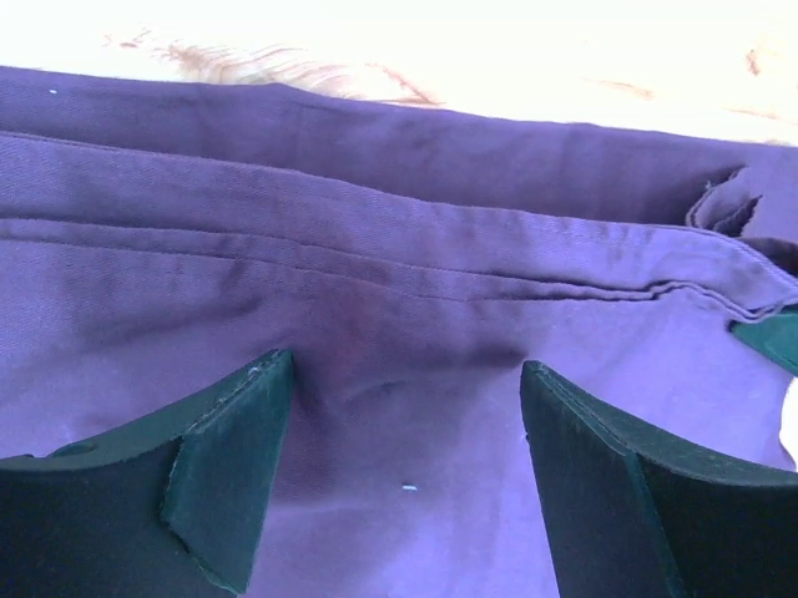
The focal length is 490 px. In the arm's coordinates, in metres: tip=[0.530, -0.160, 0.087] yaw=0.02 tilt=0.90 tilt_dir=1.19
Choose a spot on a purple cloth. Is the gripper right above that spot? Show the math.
Purple cloth: pixel (192, 229)
Where the gripper would land: (385, 356)
Error right in the image ≈ -0.057 m
Error up in the image ≈ 0.040 m
Image right, in the arm's axes = (cos(yaw), sin(yaw)) = (cos(0.02), sin(0.02)) = (1.000, 0.020)
Image up, in the arm's axes = (-sin(yaw), cos(yaw)) = (-0.020, 1.000)
Move = error right · image right + error up · image up = -0.057 · (1.000, 0.020) + 0.040 · (-0.020, 1.000) = (-0.058, 0.039) m
Target = tip + move = (0.530, -0.160) + (-0.058, 0.039) = (0.472, -0.121) m
Distance to move = √((-0.058)² + 0.039²) = 0.070 m
Lined up (within 0.02 m)? 0.070 ≥ 0.02, so no
